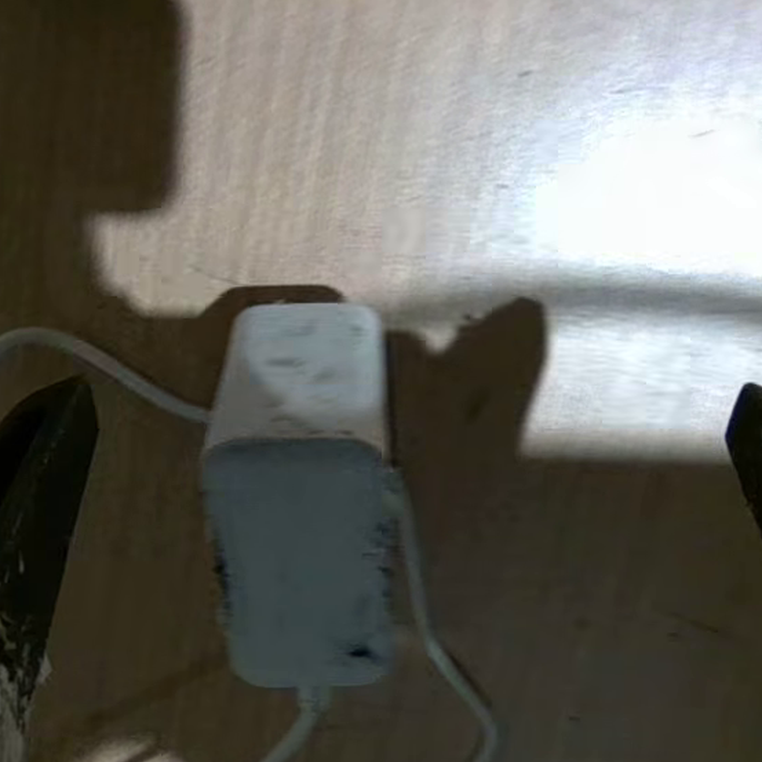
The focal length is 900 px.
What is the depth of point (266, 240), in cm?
18.5
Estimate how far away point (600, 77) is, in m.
0.173
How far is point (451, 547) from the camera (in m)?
0.201
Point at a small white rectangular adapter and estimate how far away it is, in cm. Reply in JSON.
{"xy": [298, 416], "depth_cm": 13.6}
